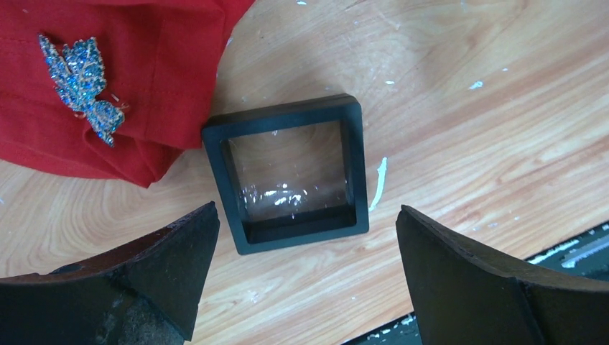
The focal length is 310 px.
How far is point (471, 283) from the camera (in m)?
0.082
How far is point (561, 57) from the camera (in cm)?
15.7
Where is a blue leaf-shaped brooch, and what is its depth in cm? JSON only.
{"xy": [77, 67], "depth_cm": 10.8}
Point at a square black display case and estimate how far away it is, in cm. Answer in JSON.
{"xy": [339, 221], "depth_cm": 16.5}
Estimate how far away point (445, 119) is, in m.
0.164
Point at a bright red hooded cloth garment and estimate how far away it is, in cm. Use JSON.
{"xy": [161, 37], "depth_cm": 11.4}
